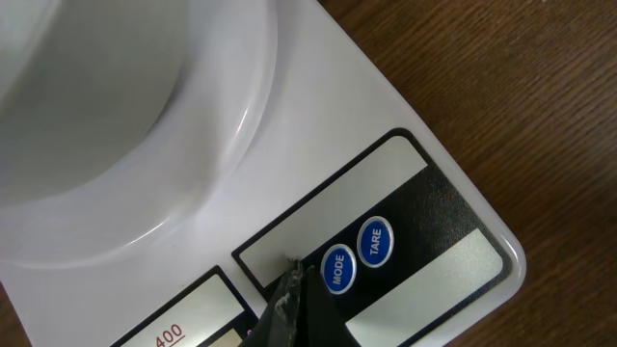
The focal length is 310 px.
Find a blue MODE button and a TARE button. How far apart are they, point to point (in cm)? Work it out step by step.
Blue MODE button: at (337, 261), depth ≈ 9.8 cm
TARE button: at (376, 236), depth ≈ 9.7 cm
Offset in the image plane ≈ 1.4 cm
Depth offset = 9.8 − 9.7 = 0.1 cm
Straight-line distance = √(offset in the image plane² + depth offset²) = √(1.4² + 0.1²) = 1.4 cm
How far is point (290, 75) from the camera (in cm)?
10.2
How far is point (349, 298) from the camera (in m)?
0.098
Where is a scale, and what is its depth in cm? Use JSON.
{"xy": [343, 177], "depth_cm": 9.8}
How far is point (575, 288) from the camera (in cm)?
10.2
